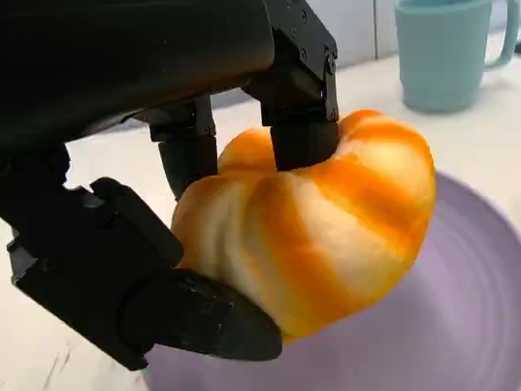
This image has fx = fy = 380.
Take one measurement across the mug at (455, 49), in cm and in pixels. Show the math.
Physical size: about 10.4 cm
Opposite edges: (399, 54), (516, 44)
Apparent size = sqrt((516 - 399)^2 + (54 - 44)^2) = 117 px
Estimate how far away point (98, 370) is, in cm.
19.9
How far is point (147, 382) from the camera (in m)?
0.16
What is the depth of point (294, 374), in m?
0.18
